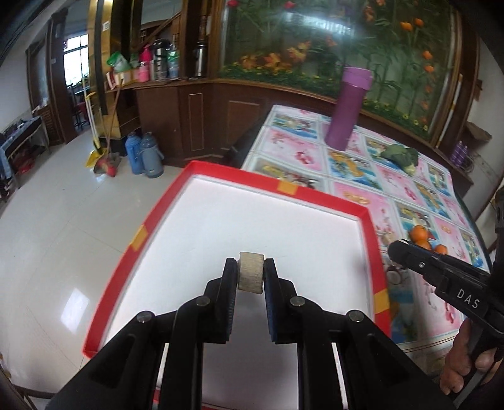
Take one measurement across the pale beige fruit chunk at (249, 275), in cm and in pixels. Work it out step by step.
Real span ≈ 2.5 cm
Endpoints: (249, 292), (251, 252)
Span in the image = √((251 - 249)² + (292 - 252)²) = 40 px
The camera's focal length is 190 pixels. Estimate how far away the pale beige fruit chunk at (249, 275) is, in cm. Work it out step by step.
Distance = focal length · real span / span in the image = 190 · 2.5 / 40 = 11.9 cm
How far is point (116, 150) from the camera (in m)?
1.609
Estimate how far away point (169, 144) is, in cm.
143.5
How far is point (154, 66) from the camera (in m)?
1.104
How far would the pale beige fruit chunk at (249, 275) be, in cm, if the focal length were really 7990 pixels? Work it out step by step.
Distance = focal length · real span / span in the image = 7990 · 2.5 / 40 = 499.4 cm
